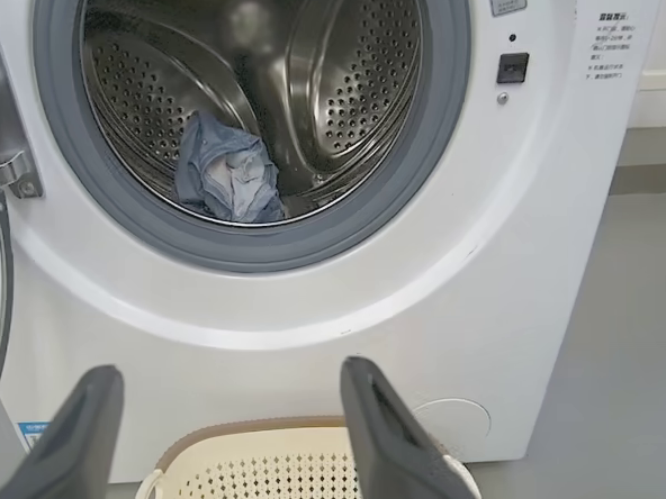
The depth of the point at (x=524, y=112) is 44.2 cm.
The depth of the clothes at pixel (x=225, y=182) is 55.3 cm.
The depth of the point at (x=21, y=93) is 37.4 cm.
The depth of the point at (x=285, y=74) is 71.0 cm.
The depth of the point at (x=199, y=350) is 50.0 cm.
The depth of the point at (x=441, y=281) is 49.5 cm.
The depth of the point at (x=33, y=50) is 36.1 cm.
